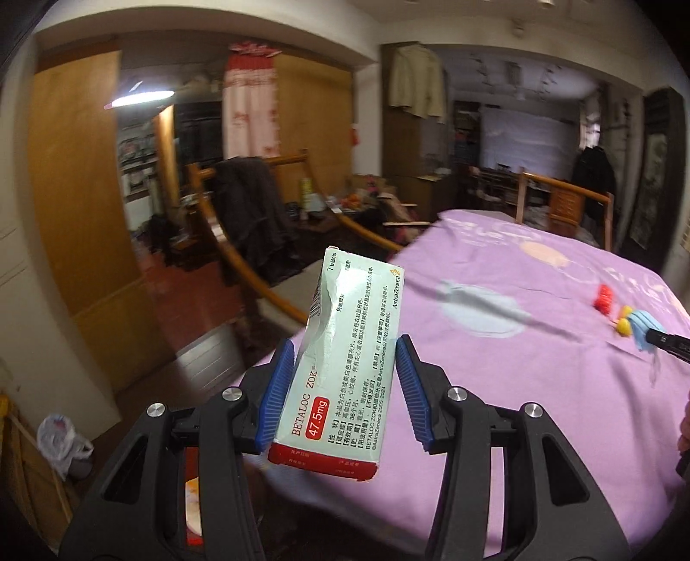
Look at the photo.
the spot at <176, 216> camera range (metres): 2.98
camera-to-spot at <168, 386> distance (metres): 1.10
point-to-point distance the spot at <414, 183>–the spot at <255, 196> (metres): 1.87
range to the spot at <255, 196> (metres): 0.80
